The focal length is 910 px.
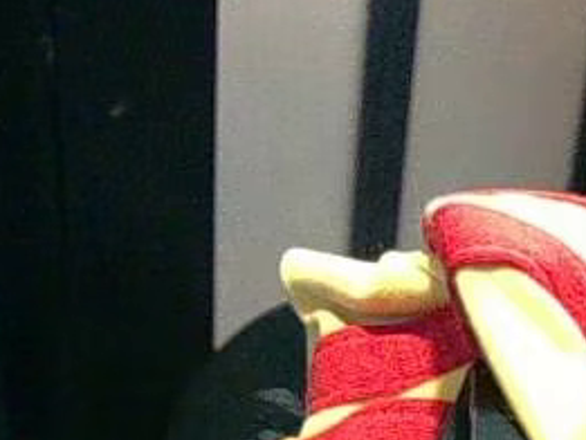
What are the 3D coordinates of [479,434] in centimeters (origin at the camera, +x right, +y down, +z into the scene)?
(1.7, 2.0, 8.4)

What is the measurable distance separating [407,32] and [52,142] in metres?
0.522

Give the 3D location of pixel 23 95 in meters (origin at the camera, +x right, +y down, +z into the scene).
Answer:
(-0.129, -0.061, 0.476)

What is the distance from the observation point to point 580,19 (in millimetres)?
1044

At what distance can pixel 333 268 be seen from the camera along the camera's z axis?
129 mm

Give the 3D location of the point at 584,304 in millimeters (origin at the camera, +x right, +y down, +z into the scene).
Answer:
(30, 9, 92)

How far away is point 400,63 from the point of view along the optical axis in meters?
0.939

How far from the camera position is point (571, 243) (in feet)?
0.322

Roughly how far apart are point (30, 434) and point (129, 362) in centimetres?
6.5

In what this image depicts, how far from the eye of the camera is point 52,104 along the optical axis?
486mm

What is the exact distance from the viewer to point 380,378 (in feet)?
0.382

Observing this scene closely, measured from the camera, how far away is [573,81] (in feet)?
3.527

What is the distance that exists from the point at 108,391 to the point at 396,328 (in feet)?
1.519

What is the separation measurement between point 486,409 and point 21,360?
472 millimetres

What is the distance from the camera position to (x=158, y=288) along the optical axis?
55.8 cm

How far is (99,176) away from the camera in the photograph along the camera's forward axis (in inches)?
20.22
